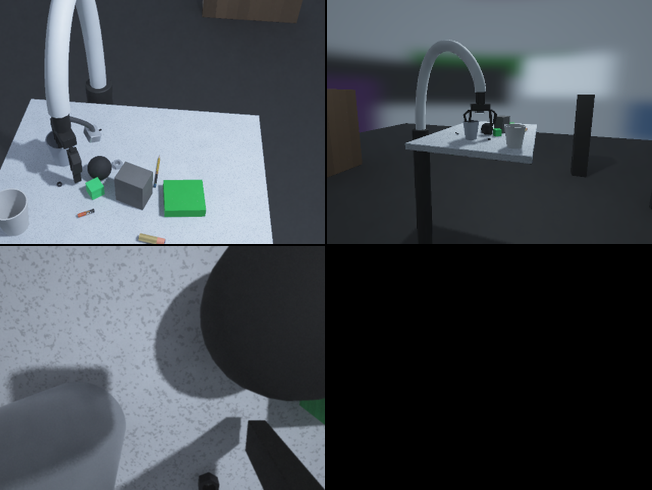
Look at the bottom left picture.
(1) How far do the fingertips need to slide left or right to match up with the nut at (208, 479)?
Solution: right: 3.2 centimetres
(2) If we only count the gripper's forward direction, how far is the nut at (208, 479) from the fingertips?
Solution: 0.9 centimetres
